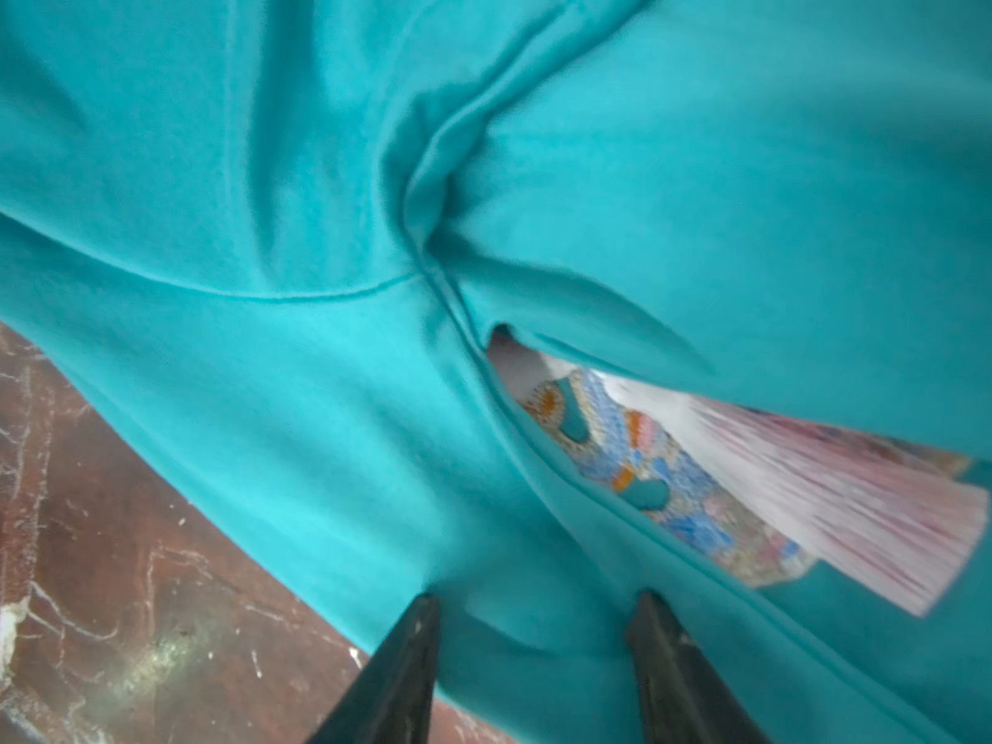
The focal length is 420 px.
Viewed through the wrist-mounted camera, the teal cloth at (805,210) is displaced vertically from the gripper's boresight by 7.8 cm up.
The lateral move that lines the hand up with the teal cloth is 5.1 cm right.
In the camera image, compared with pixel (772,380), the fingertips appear lower.
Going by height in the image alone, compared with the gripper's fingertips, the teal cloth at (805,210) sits higher.
